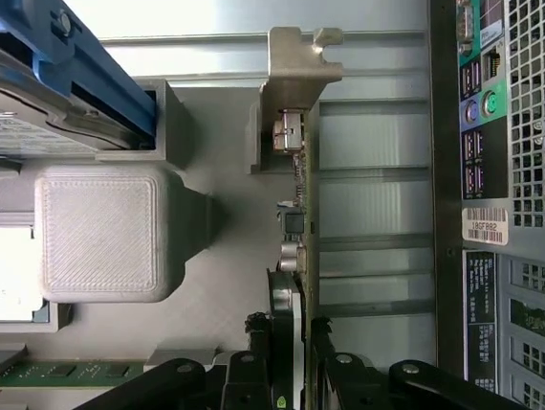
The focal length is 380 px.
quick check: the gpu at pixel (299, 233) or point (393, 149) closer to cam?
the gpu at pixel (299, 233)
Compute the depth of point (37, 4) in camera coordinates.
8 centimeters
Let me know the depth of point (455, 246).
21 centimeters
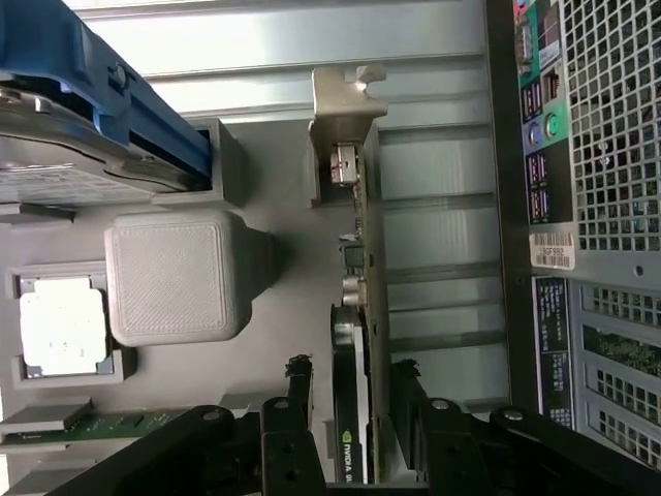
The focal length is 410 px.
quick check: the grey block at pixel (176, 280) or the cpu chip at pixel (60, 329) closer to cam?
the grey block
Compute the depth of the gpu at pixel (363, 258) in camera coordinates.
15 centimeters
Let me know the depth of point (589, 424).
21 centimeters
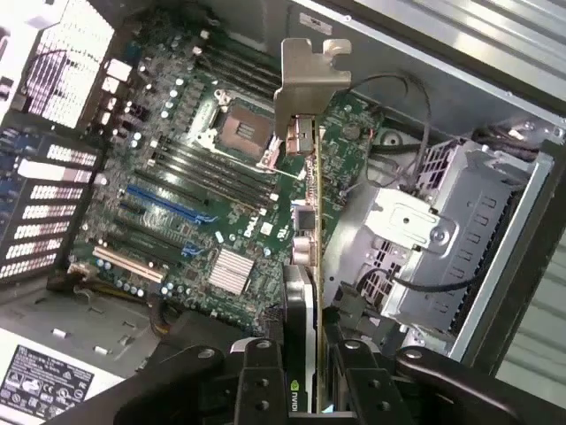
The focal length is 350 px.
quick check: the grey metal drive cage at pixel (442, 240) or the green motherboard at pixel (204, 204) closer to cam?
the grey metal drive cage
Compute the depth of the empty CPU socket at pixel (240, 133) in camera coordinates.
41 centimeters
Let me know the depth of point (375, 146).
42 centimeters
